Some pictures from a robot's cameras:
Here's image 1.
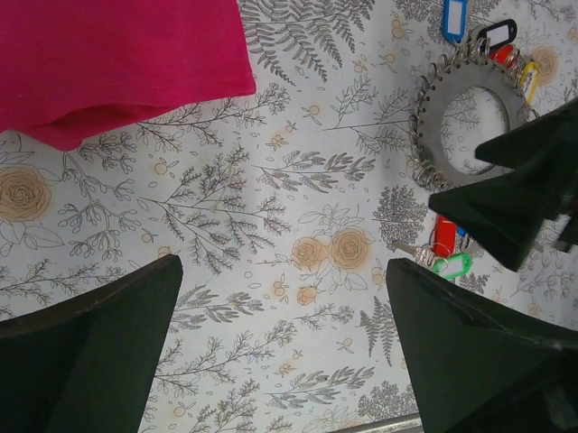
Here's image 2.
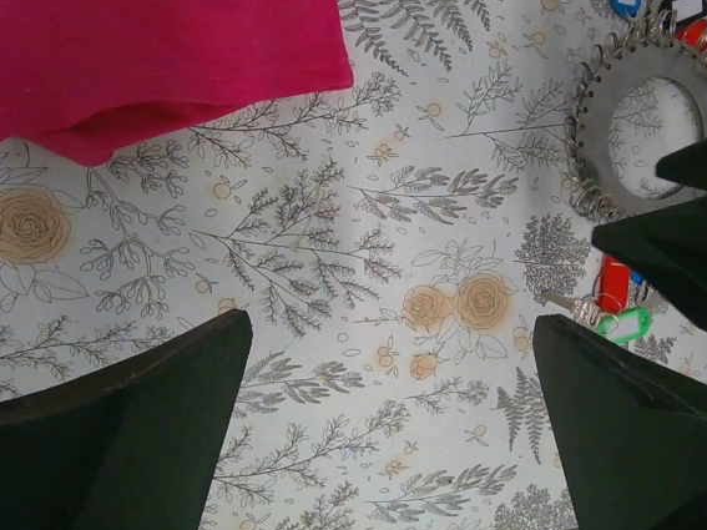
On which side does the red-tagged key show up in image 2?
Right.
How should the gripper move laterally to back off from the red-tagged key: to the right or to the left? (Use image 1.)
Left.
